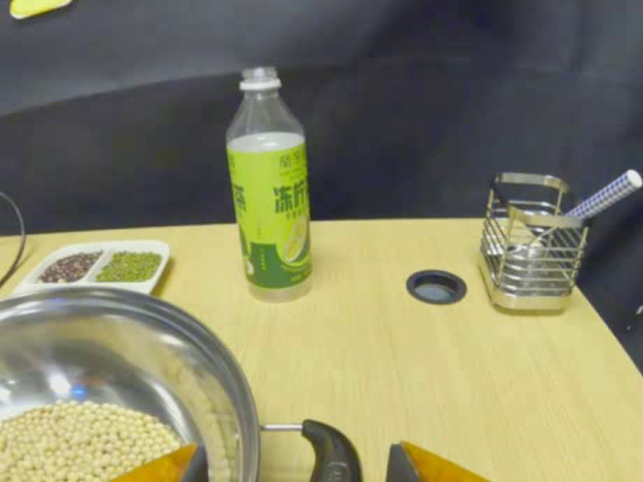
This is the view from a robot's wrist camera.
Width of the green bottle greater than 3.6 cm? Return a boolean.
true
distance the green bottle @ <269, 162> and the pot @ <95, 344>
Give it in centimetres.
It comes to 19.3 cm.
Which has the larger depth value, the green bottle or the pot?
The farther one is the green bottle.
